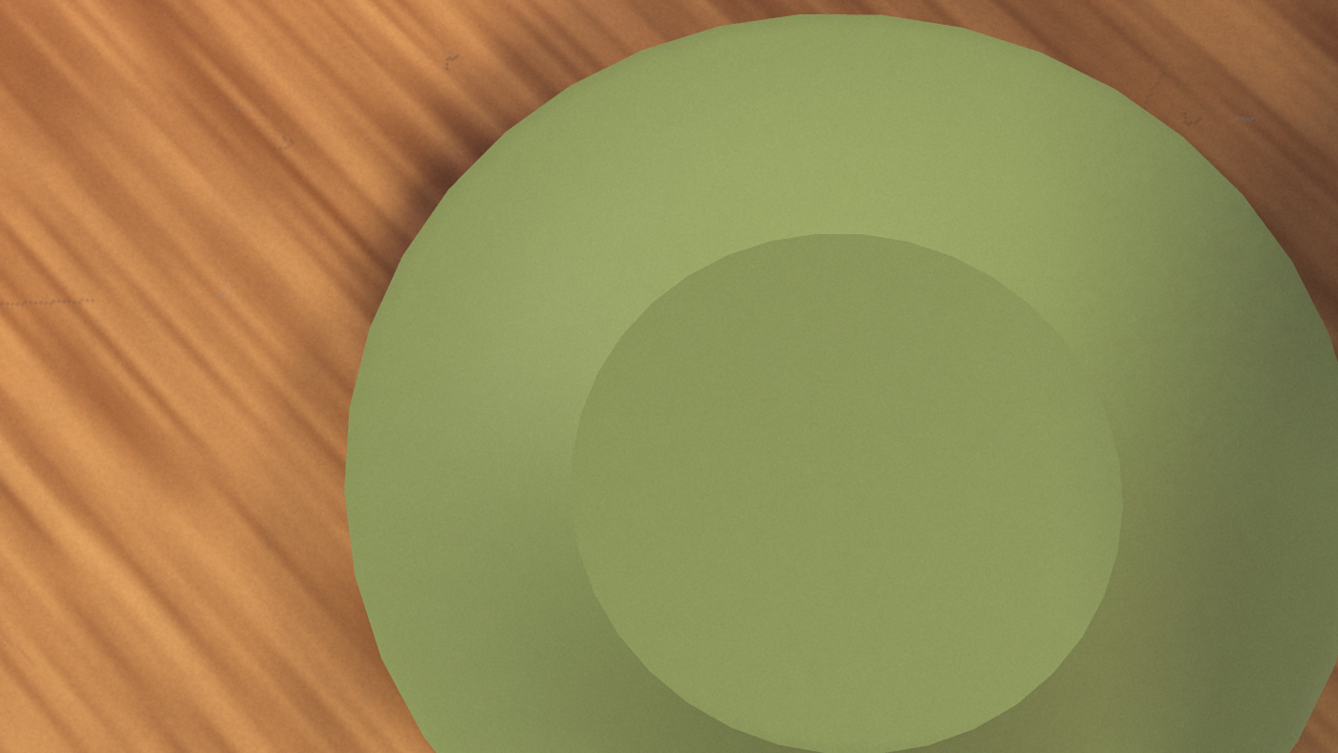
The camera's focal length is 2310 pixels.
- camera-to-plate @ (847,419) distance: 38.4 cm.
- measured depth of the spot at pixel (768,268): 39.4 cm.
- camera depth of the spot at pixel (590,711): 35.9 cm.
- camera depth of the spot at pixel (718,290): 39.3 cm.
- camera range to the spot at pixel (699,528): 37.6 cm.
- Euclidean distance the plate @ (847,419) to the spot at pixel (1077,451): 3.8 cm.
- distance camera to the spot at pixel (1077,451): 38.2 cm.
